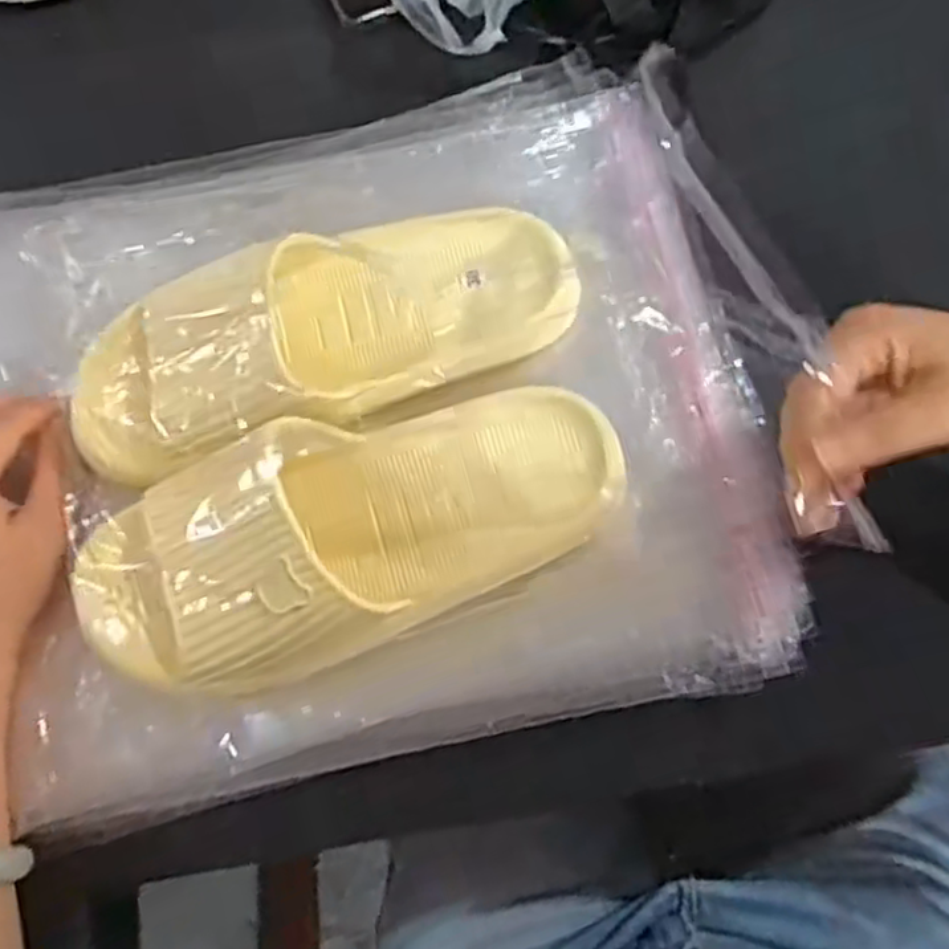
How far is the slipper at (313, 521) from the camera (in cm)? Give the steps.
Opposite edges: (96, 655), (604, 412)
Physical size across the line of sight ≈ 24.9 cm
Size in the image = √((604 - 96)² + (655 - 412)²) = 563 px
Focal length ≈ 860 px
Distance = focal length × physical size / size in the image = 860 × 24.9 / 563 = 38.0 cm
